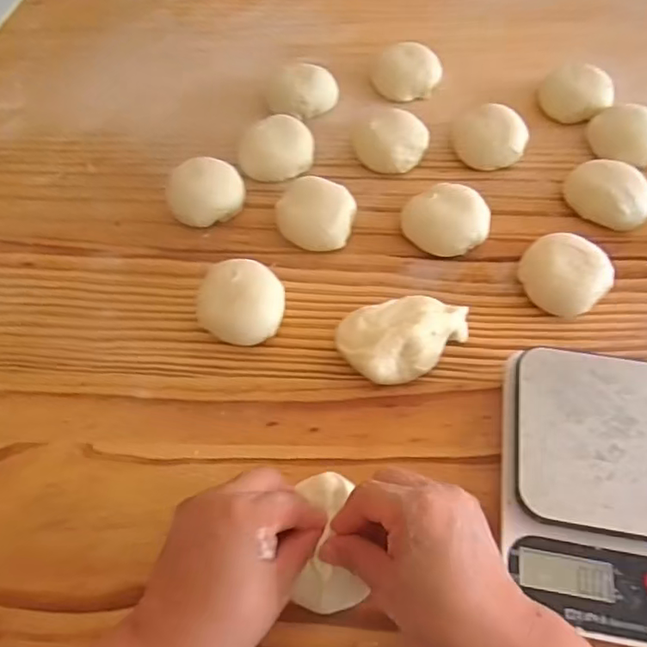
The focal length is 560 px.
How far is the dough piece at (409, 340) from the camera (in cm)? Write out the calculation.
Edge pixels: (335, 345), (468, 314)
True size: about 9.9 cm
Size in pixels = sqrt((468 - 335)^2 + (345 - 314)^2) = 137 px
Distance = focal length * true size / size in pixels = 560 * 9.9 / 137 = 40.5 cm
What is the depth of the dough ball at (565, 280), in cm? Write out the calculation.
Edge pixels: (517, 275), (615, 275)
True size: about 7.6 cm
Size in pixels = 615 - 517 = 98 px
Distance = focal length * true size / size in pixels = 560 * 7.6 / 98 = 43.4 cm
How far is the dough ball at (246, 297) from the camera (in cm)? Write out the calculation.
Edge pixels: (196, 303), (285, 303)
True size: about 6.9 cm
Size in pixels = 285 - 196 = 89 px
Distance = focal length * true size / size in pixels = 560 * 6.9 / 89 = 43.4 cm
